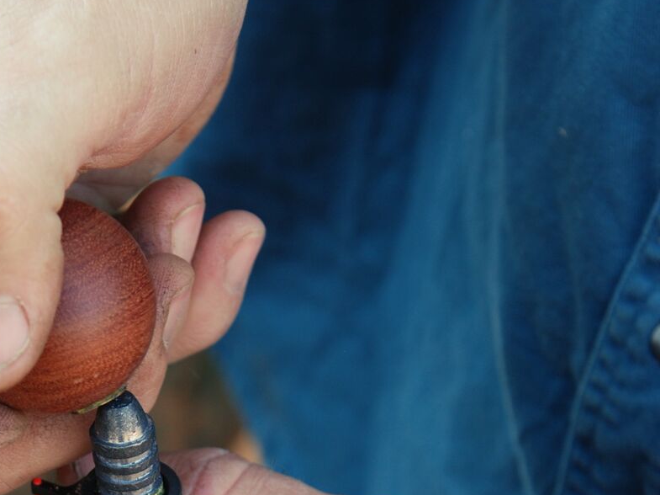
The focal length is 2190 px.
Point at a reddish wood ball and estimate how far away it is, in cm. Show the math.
Pixel: (91, 316)
Endpoints: (58, 413), (118, 222)
Size in pixels = √((118 - 58)² + (413 - 222)²) = 200 px
Actual size ≈ 3.9 cm
Distance from the camera = focal length × actual size / size in pixels = 2190 × 3.9 / 200 = 42.7 cm
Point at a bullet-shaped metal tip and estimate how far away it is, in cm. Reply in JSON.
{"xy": [126, 455], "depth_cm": 42.8}
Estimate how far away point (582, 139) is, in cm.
47.7
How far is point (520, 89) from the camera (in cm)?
51.1
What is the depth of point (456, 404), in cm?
56.7
